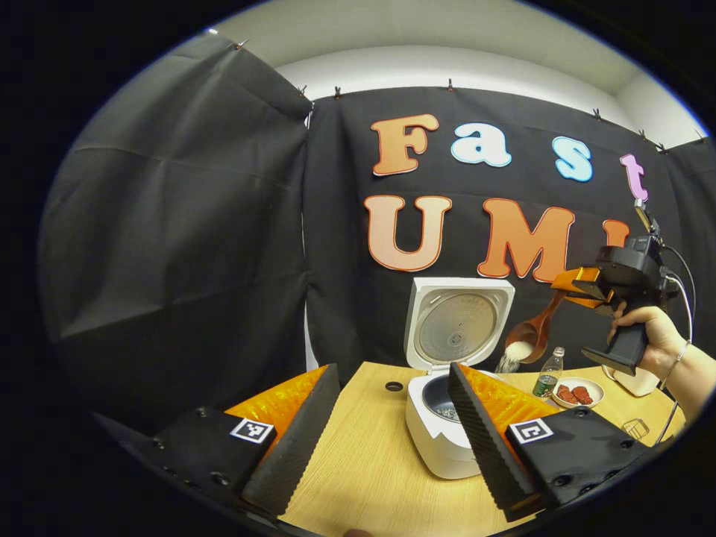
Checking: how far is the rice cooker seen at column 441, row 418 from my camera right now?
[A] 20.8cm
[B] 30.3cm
[B] 30.3cm
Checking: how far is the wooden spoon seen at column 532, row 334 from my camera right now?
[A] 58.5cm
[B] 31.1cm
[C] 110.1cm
[B] 31.1cm
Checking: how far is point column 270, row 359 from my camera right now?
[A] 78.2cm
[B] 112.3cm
[A] 78.2cm
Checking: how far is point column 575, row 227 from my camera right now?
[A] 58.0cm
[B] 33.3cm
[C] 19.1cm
[A] 58.0cm
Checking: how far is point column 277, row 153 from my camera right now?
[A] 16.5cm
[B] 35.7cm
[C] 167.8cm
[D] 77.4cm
[D] 77.4cm
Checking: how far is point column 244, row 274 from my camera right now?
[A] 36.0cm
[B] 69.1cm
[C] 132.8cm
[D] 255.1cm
[B] 69.1cm
